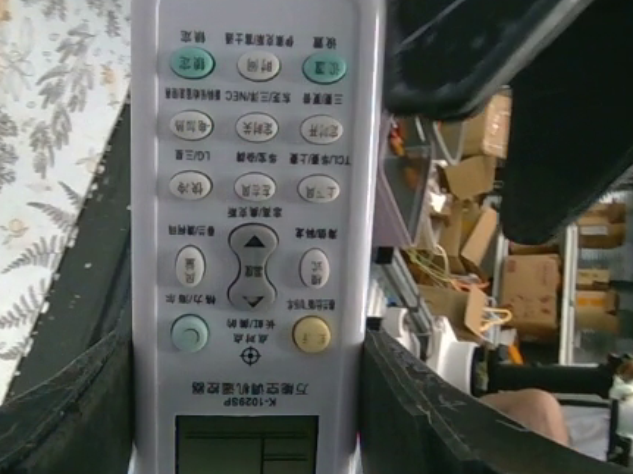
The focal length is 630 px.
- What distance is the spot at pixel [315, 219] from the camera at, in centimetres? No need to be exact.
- It's 13 cm away.
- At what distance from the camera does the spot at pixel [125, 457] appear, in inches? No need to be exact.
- 5 in from the camera.
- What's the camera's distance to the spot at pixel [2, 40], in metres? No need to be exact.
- That's 0.34 m.
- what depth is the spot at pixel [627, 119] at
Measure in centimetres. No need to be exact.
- It's roughly 16 cm from the lens.
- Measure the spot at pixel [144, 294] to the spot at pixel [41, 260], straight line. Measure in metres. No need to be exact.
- 0.27 m or so.
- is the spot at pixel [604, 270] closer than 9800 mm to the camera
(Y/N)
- Y
